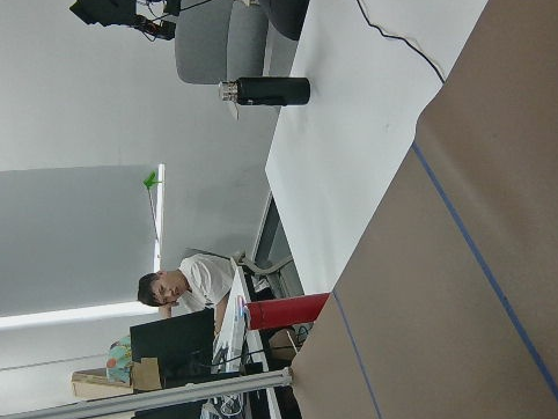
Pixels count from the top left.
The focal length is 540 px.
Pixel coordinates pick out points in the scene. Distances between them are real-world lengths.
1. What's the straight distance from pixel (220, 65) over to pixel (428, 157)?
I'd say 2037 mm.
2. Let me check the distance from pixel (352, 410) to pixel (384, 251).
I get 352 mm.
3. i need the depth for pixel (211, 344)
About 2132 mm from the camera.
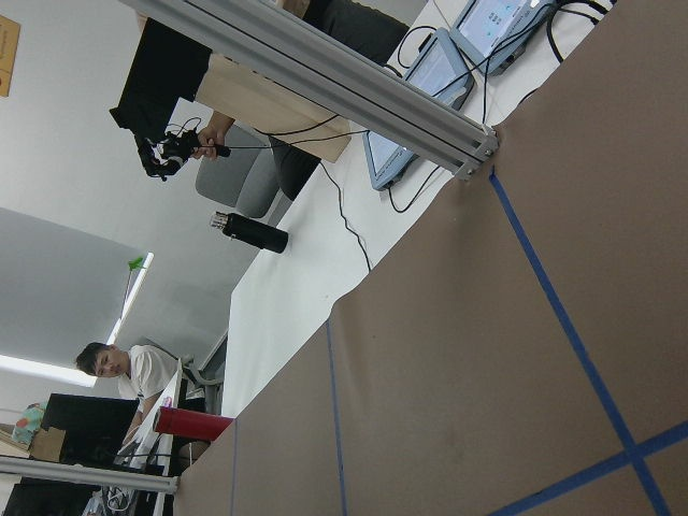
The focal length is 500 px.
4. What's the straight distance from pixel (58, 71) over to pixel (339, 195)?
I'd say 1940 mm.
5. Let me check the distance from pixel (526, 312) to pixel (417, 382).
I get 176 mm.
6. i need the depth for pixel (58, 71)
About 2411 mm from the camera.
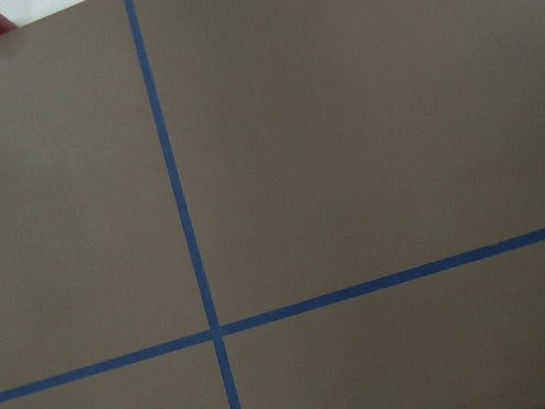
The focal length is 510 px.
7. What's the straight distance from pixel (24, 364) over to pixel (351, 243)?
I'd say 350 mm.
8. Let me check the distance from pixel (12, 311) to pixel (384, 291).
I get 378 mm.
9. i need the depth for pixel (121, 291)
About 509 mm from the camera.
